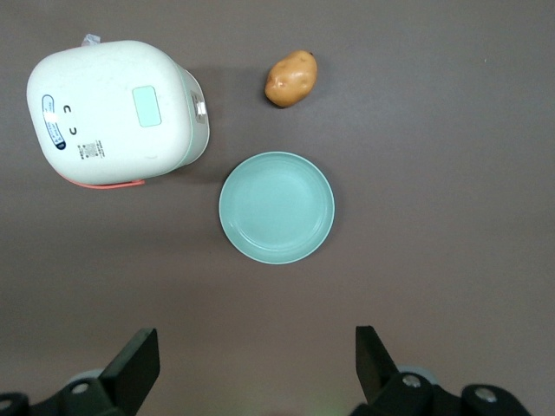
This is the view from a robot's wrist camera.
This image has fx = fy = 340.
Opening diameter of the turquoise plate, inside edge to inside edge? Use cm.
Around 18.4cm

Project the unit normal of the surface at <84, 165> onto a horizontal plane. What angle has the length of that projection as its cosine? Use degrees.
Around 71 degrees

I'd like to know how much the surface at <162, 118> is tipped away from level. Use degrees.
Around 18 degrees

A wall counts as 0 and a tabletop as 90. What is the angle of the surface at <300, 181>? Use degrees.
Around 81 degrees

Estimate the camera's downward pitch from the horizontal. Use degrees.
Around 78 degrees

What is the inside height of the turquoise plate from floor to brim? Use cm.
Around 1.3cm

